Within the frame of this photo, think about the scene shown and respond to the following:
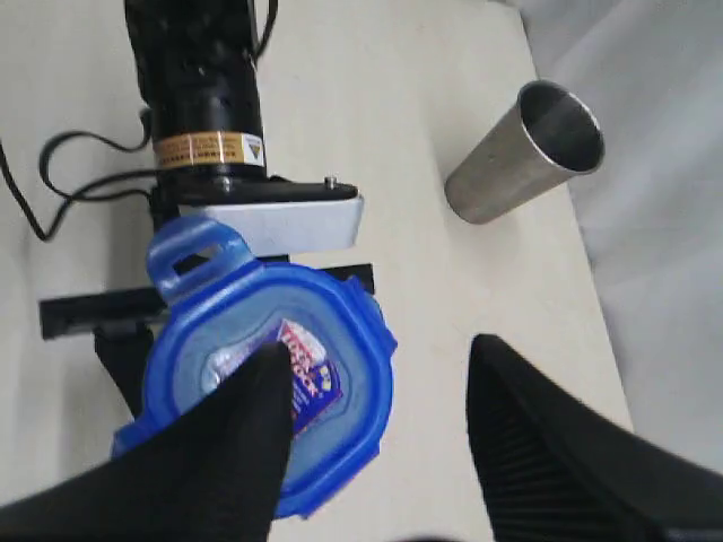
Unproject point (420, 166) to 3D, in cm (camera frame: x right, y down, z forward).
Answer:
(5.7, -7.7, 52.4)

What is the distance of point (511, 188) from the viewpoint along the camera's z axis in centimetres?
46.2

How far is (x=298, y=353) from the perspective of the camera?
206mm

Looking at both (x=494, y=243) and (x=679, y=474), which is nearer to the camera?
(x=679, y=474)

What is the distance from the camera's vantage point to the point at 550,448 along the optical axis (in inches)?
2.88

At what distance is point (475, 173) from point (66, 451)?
36.0 cm

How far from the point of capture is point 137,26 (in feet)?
0.883

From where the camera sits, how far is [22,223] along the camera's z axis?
354 millimetres

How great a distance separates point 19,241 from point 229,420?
1.089 feet

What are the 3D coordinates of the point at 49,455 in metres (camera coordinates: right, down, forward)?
(-0.173, 0.115, 0.313)

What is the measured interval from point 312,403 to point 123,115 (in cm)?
30.5

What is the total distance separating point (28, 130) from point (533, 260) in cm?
43.4

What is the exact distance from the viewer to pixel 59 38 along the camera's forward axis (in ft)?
1.368

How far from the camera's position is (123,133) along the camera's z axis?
40.9 cm

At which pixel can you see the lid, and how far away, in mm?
(328,339), 211 mm

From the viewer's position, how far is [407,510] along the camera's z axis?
0.394m

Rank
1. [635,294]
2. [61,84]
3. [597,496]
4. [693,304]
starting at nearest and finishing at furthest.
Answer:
1. [597,496]
2. [61,84]
3. [693,304]
4. [635,294]

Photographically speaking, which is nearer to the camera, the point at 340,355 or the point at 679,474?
the point at 679,474
